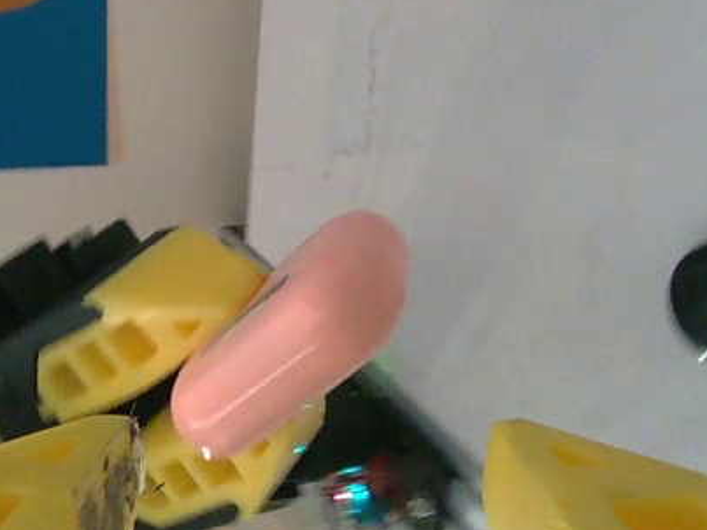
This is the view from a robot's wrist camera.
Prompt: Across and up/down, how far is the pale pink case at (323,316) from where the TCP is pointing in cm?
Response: Right 0.2 cm and up 0.1 cm

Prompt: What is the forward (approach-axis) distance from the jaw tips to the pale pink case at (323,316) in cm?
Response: 3.0 cm

